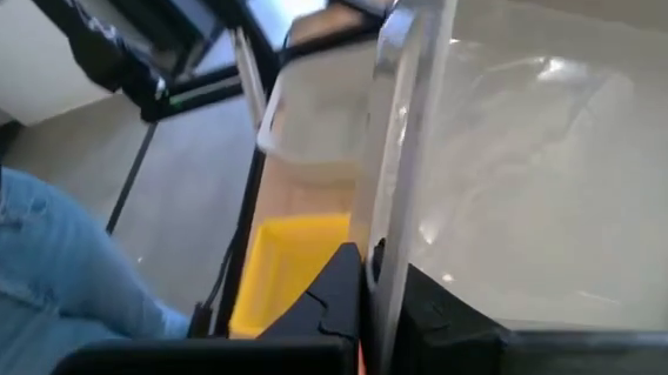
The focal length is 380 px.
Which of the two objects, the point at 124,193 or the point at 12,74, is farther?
the point at 12,74

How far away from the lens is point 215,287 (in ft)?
1.393

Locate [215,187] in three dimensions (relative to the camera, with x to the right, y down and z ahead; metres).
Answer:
(-0.629, 0.001, 2.009)

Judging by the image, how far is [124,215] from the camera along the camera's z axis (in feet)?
7.199

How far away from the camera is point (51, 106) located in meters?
3.124

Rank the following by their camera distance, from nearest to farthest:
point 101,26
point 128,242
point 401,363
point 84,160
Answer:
point 401,363 → point 101,26 → point 128,242 → point 84,160

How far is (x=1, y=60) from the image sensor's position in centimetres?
275.3

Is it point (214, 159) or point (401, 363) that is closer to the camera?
point (401, 363)

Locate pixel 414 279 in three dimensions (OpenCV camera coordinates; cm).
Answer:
(1.7, 1.9, 8.1)

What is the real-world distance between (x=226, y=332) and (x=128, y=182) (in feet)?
7.477

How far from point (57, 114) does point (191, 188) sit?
2.086m

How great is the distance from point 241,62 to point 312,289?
569 mm

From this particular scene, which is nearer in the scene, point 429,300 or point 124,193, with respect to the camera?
point 429,300

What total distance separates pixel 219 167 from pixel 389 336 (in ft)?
6.966

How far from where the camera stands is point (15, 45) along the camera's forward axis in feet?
8.750

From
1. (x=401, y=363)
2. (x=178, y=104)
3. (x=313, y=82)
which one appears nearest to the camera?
(x=401, y=363)

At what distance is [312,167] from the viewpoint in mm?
429

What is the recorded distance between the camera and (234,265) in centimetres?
44.5

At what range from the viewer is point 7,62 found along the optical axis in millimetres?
2774

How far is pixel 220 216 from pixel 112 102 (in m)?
1.894

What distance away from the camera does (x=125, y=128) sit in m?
2.725

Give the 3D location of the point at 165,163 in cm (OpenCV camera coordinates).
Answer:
(-103.6, -14.4, 230.8)

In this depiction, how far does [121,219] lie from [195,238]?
64.8 cm
